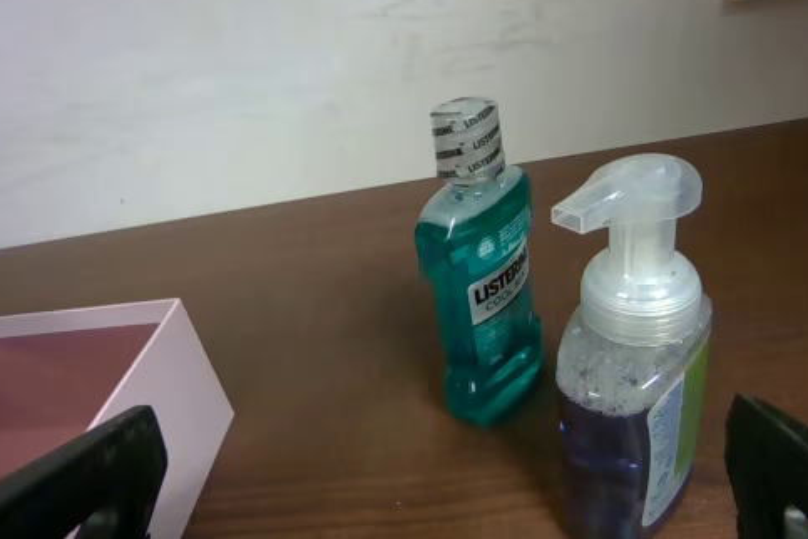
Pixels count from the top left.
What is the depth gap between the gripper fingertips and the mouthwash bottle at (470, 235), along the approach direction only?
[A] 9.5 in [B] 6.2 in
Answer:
[B]
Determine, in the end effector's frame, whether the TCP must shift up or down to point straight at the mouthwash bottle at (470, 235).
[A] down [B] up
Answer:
[A]
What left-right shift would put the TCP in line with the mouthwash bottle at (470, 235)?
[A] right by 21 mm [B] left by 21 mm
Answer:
[A]
